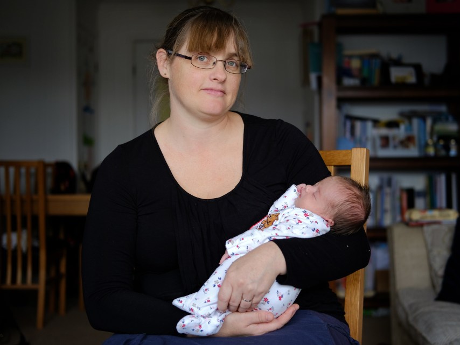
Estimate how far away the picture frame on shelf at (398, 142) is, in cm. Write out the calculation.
Edge pixels: (373, 142), (416, 142)
Real size ≈ 35.8 cm
Size in pixels = 416 − 373 = 43 px
Focal length ≈ 490 px
Depth = focal length × real size ÷ size in pixels = 490 × 35.8 ÷ 43 = 408.0 cm
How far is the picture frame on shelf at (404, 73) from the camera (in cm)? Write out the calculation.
Edge pixels: (389, 74), (423, 74)
Real size ≈ 27.7 cm
Size in pixels = 423 − 389 = 34 px
Depth = focal length × real size ÷ size in pixels = 490 × 27.7 ÷ 34 = 399.2 cm
